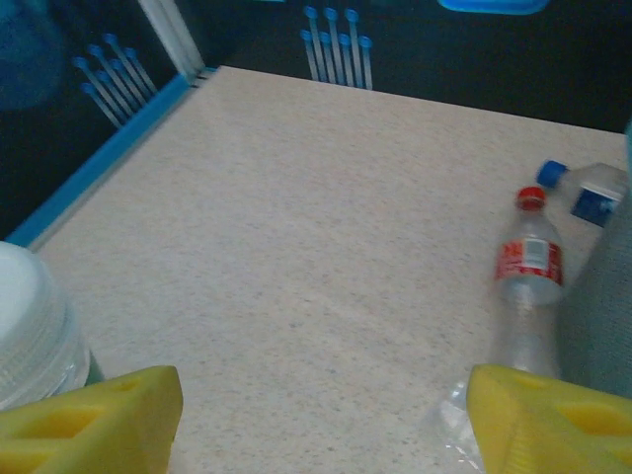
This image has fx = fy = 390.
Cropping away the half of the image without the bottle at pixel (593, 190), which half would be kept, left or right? right
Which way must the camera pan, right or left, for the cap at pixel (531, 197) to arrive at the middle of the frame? right
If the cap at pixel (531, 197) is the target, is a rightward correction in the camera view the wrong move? no
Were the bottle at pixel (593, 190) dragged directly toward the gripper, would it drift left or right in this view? left
